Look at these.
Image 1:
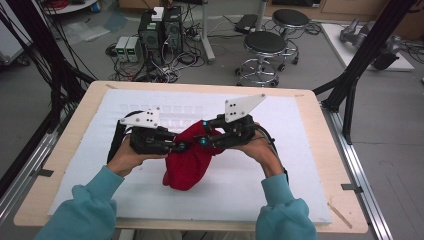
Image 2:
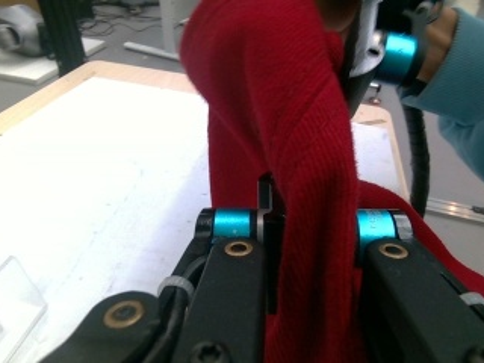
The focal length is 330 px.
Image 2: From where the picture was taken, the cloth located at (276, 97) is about 3 inches away.
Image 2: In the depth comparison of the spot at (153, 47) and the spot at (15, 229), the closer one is the spot at (15, 229).
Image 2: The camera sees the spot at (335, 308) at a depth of 3 inches.
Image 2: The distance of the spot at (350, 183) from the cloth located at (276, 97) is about 1 inch.
